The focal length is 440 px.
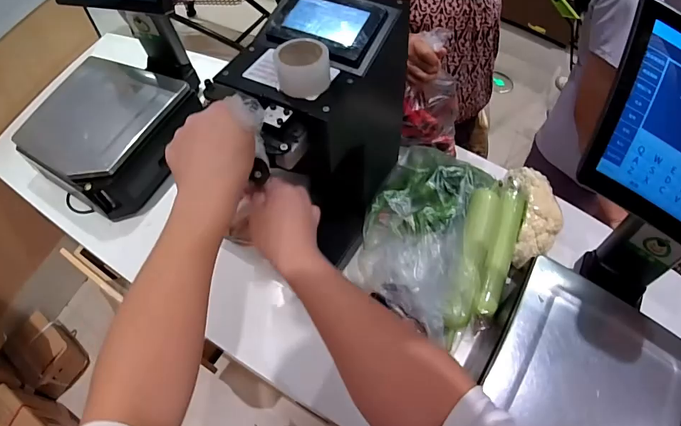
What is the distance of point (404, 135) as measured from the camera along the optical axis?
85.8cm

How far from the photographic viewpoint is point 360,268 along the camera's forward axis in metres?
0.744

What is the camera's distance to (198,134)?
0.389 m

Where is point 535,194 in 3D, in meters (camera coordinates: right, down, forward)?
(0.345, -0.038, 0.716)

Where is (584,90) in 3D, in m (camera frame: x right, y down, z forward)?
(0.465, -0.232, 0.706)

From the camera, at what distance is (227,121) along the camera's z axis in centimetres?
40.1

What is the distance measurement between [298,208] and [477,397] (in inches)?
10.31

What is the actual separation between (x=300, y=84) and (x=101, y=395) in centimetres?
36.3

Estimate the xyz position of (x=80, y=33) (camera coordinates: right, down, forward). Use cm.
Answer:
(-78.6, -59.6, 112.9)

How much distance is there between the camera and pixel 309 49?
0.446m

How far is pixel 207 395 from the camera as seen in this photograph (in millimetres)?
1427

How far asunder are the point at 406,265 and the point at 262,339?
0.270 meters

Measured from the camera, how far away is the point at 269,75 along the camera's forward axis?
0.493 meters

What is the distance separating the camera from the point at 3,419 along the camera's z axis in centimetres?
94.4

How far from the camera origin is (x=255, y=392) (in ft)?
4.642

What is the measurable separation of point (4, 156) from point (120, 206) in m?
0.495

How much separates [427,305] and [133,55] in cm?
97.6
